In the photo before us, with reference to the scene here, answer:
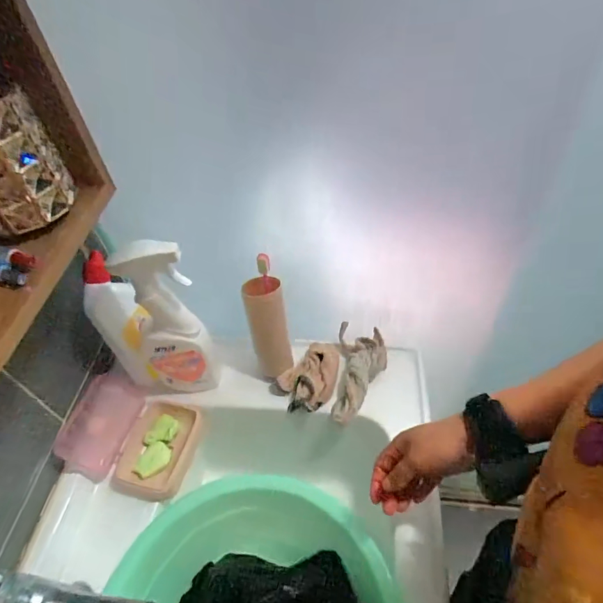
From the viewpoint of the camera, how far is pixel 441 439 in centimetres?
43.7

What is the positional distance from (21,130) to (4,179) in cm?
4.3

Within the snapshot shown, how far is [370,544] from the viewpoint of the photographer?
1.622 ft

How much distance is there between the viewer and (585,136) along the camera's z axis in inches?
19.80

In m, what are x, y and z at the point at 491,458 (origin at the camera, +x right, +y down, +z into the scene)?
(0.184, 0.152, 0.414)

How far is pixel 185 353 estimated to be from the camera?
0.585m

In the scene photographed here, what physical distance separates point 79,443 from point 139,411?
103mm

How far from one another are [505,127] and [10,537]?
729 mm

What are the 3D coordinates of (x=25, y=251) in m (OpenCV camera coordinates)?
(-0.247, -0.045, 0.382)

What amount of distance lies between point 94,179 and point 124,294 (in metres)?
0.175

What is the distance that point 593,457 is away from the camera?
8.03 inches

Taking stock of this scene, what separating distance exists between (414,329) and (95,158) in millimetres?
510

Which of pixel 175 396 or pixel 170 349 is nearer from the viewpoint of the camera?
pixel 170 349

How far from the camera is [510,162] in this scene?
1.780 feet

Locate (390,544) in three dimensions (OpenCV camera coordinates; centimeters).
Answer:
(12.6, 34.2, 59.9)

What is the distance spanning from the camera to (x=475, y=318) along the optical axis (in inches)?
26.63

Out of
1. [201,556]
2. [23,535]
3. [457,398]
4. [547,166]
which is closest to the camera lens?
[23,535]

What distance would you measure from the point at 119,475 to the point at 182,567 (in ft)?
0.508

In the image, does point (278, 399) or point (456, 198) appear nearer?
point (456, 198)

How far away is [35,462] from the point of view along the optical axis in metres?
0.518

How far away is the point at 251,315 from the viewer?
0.594 meters

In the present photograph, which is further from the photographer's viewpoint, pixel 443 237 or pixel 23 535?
pixel 443 237

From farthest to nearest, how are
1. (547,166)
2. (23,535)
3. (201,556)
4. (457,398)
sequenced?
(457,398) → (201,556) → (547,166) → (23,535)
